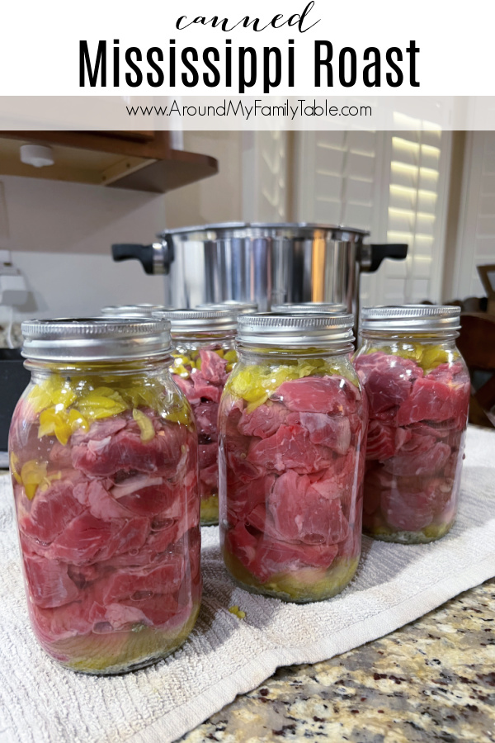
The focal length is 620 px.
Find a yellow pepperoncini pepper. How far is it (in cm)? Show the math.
Location: (101, 404)
Edge pixels: (77, 406), (124, 401)
Size in the image = sqrt((124 - 77)^2 + (406 - 401)^2) = 47 px
Physical size ≈ 2.5 cm
Distance = focal length * physical size / size in the image = 620 * 2.5 / 47 = 33.0 cm
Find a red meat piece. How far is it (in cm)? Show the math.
Location: (129, 451)
Edge pixels: (72, 456), (183, 445)
Size in the image = sqrt((183 - 72)^2 + (456 - 445)^2) = 112 px
Physical size ≈ 5.8 cm
Distance = focal length * physical size / size in the image = 620 * 5.8 / 112 = 32.1 cm
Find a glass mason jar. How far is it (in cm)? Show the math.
Location: (106, 494)
Edge pixels: (93, 320), (118, 672)
Size in the image = sqrt((118 - 93)^2 + (672 - 320)^2) = 353 px
Physical size ≈ 18.8 cm
Distance = focal length * physical size / size in the image = 620 * 18.8 / 353 = 33.0 cm
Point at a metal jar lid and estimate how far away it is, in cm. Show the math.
Location: (96, 338)
Edge pixels: (25, 340), (170, 338)
Size in the image = sqrt((170 - 25)^2 + (340 - 338)^2) = 145 px
Physical size ≈ 7.5 cm
Distance = focal length * physical size / size in the image = 620 * 7.5 / 145 = 32.1 cm
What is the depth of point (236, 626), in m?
0.37
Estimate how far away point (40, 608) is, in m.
0.34
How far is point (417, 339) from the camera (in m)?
0.47
